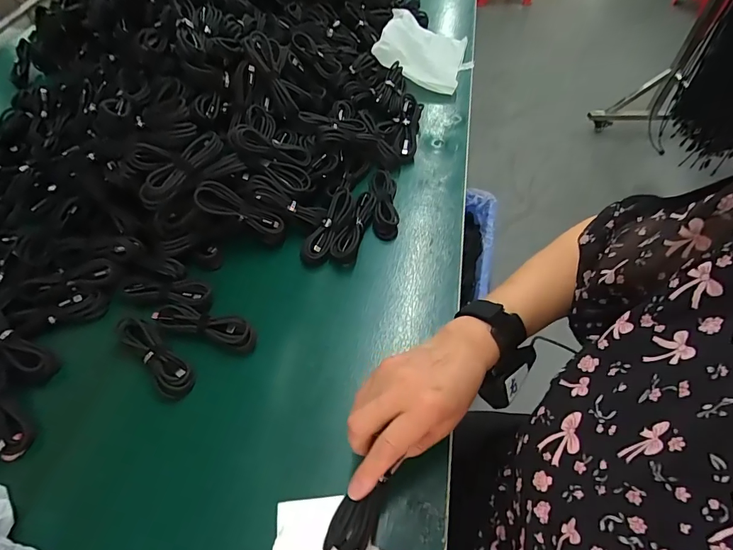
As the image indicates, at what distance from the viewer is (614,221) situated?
0.383 meters

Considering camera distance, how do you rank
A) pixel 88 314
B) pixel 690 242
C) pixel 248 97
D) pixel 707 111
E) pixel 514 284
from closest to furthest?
pixel 690 242, pixel 514 284, pixel 88 314, pixel 248 97, pixel 707 111

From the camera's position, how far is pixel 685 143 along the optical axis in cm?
149.8

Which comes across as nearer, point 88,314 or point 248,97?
point 88,314

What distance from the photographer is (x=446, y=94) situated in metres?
0.746

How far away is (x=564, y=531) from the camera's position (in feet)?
0.725

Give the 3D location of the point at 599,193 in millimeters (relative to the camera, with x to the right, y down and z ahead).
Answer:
(1041, -364, 1845)

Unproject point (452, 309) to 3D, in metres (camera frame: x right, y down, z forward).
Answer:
(0.100, 0.040, 0.480)

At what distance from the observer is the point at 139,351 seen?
0.441 meters

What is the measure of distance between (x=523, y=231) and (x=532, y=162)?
1.421 feet

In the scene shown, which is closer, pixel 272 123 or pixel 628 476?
pixel 628 476

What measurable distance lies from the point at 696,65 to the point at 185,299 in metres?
1.915

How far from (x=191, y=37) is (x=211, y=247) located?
10.54 inches

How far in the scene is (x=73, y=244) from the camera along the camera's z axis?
0.490 m

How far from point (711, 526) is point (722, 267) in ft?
0.431

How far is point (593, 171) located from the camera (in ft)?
6.109

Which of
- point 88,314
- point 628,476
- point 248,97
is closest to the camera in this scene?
point 628,476

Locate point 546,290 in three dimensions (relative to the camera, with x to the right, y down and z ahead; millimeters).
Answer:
(178, 15, 408)

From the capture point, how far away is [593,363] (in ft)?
0.899

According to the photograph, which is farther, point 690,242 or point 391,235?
point 391,235

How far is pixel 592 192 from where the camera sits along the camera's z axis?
1886mm

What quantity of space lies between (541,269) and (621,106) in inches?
71.36

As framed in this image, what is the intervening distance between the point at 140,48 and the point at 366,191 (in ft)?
1.096
